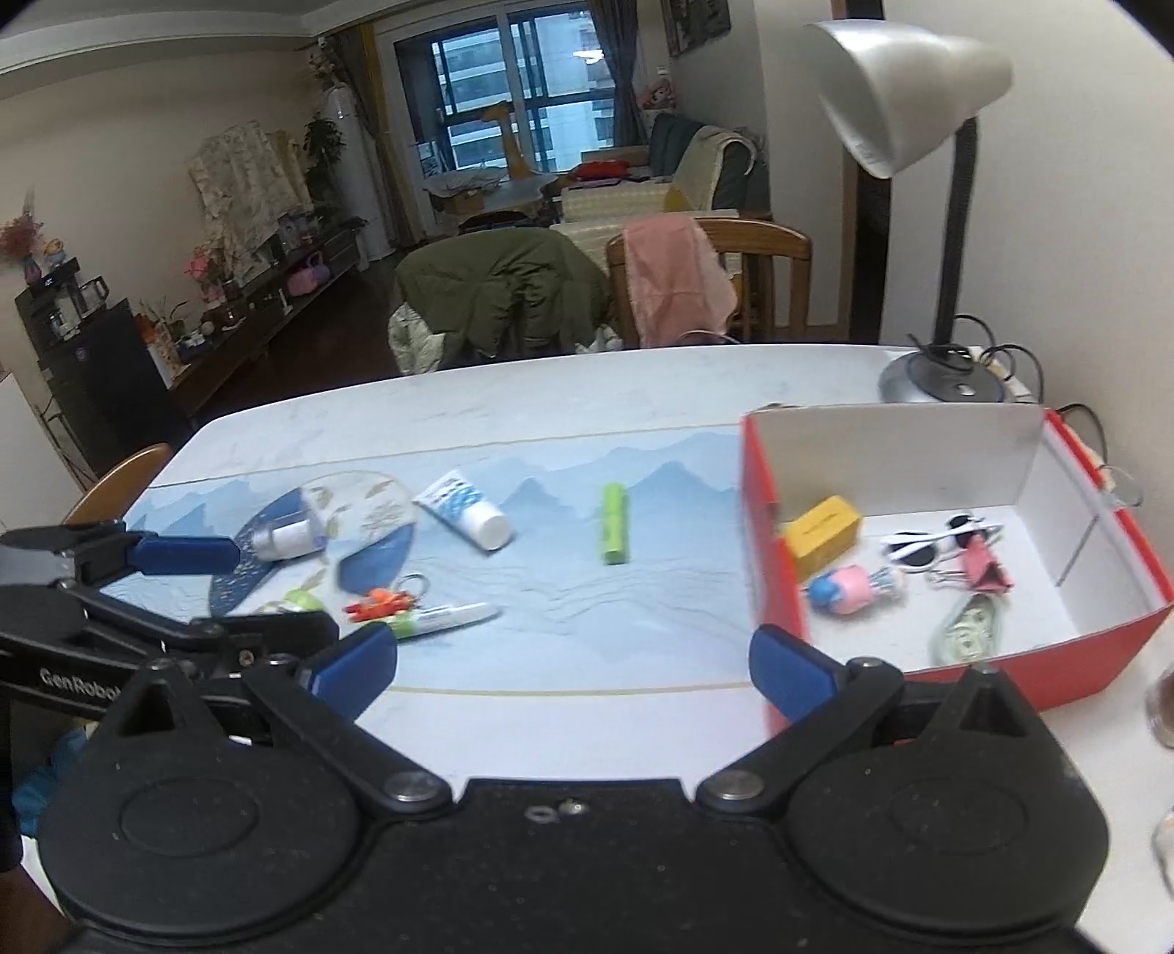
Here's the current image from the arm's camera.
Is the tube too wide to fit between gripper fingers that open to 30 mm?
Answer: Yes.
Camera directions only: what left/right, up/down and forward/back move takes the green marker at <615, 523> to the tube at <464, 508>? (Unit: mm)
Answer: Left: 129 mm, then up: 12 mm, then forward: 22 mm.
